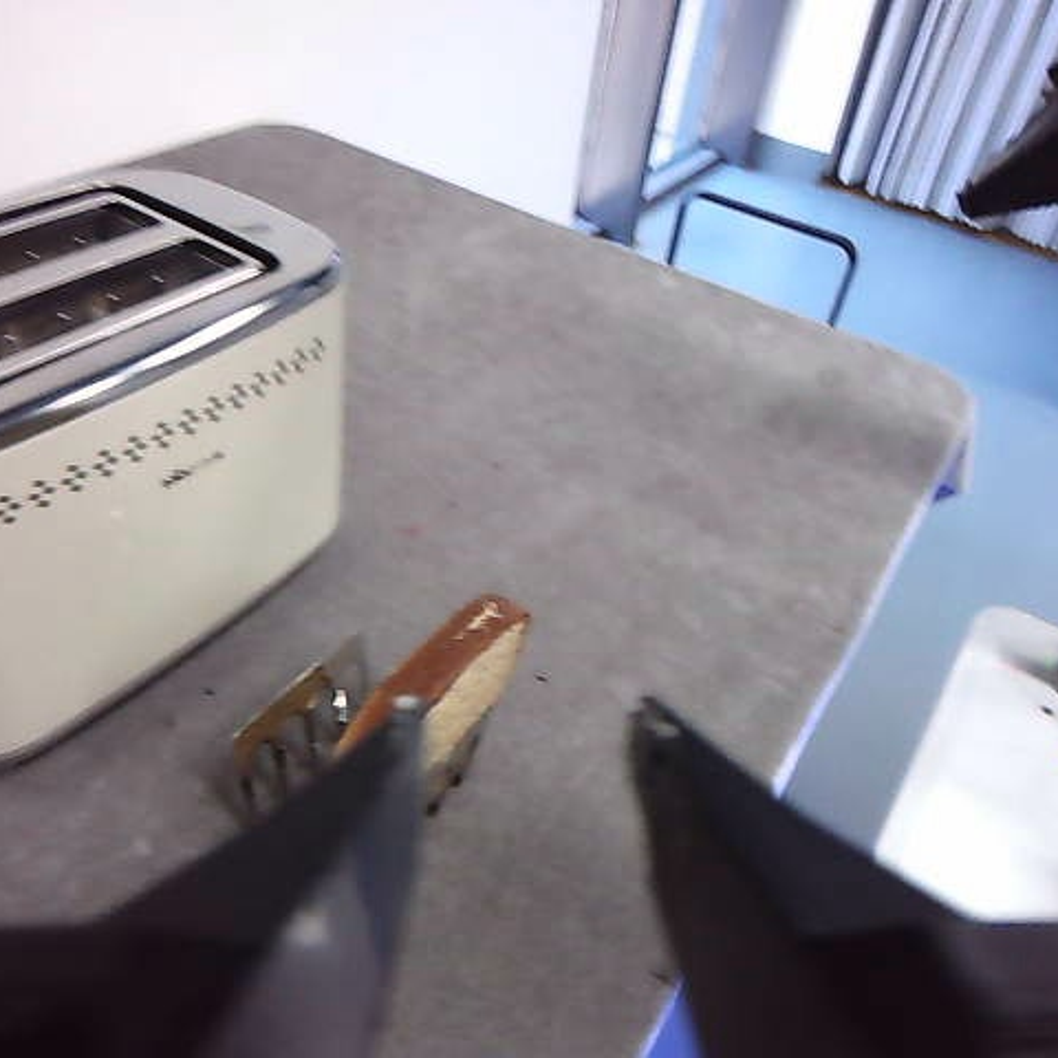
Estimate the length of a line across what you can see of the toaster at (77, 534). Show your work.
Real size ≈ 26.0 cm
Edge pixels: (77, 179), (77, 728)
Size in the image = 728 - 179 = 549 px
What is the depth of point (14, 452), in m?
0.347
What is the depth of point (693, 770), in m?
0.107
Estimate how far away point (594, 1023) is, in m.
0.394
